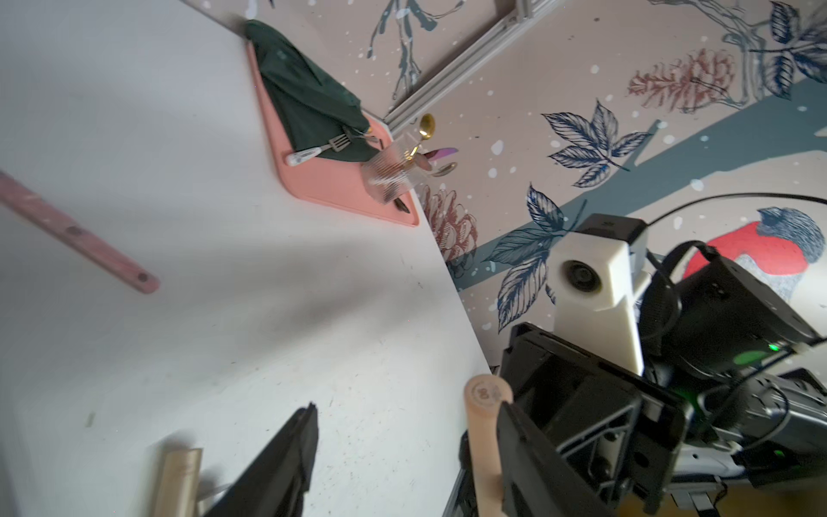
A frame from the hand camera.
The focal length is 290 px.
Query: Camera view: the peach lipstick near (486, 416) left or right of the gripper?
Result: Right!
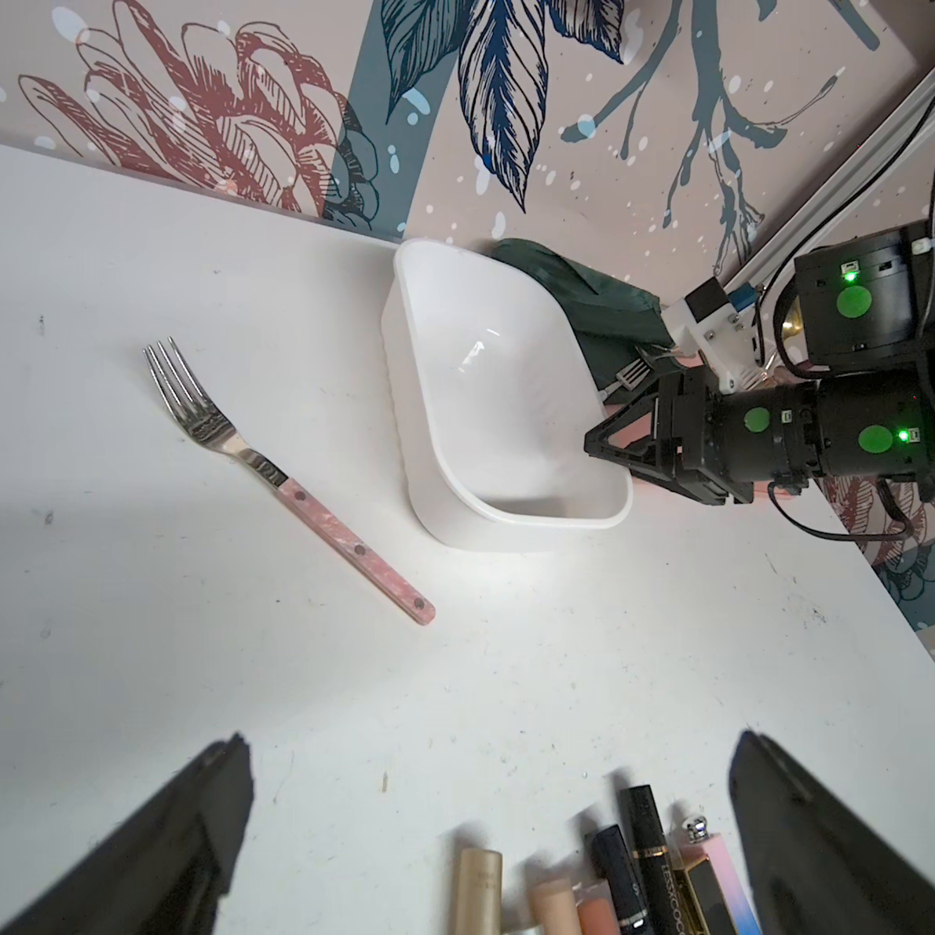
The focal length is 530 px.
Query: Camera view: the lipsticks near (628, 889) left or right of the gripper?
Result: Right!
